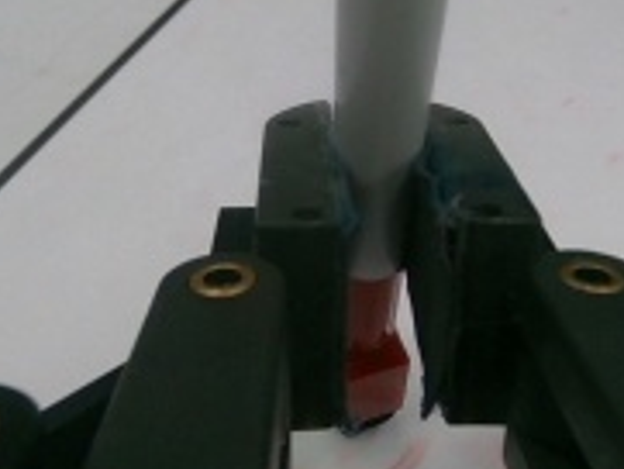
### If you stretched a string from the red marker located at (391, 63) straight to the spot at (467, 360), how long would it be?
1.4 inches

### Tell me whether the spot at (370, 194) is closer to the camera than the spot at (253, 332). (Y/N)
N

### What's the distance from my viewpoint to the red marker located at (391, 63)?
3.5 inches

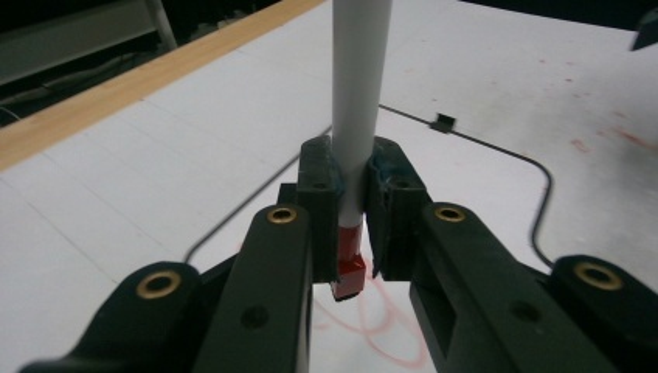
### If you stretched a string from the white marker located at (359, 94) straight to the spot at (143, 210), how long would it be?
7.6 inches

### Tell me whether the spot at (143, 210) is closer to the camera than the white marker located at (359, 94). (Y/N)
N

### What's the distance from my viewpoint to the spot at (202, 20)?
63.2 inches

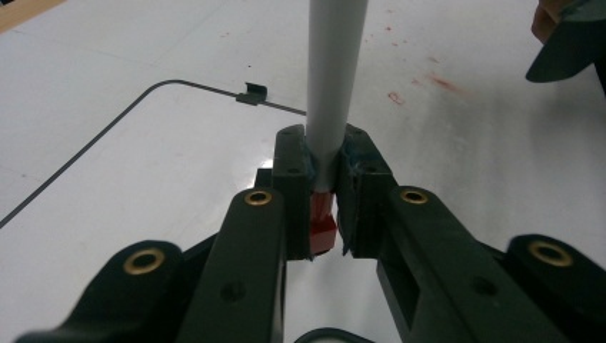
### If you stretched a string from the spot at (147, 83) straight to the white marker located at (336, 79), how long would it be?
8.1 inches

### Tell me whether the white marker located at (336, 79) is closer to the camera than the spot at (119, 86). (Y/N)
Y

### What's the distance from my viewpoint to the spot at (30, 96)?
8.9 inches

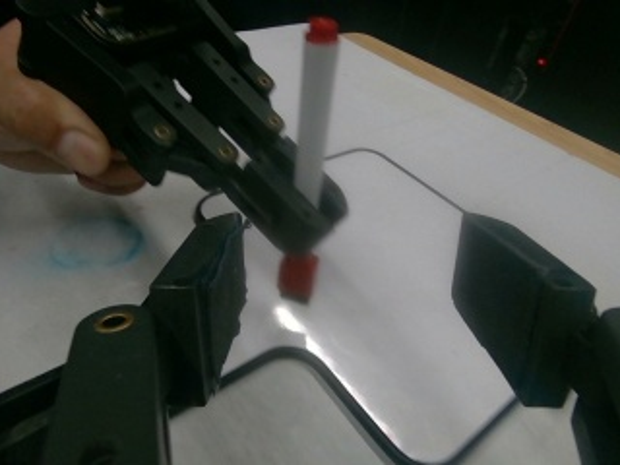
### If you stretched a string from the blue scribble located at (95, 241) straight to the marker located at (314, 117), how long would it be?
6.4 inches

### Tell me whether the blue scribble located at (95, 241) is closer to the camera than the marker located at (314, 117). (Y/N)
N

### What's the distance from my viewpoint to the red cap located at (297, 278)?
7.1 inches

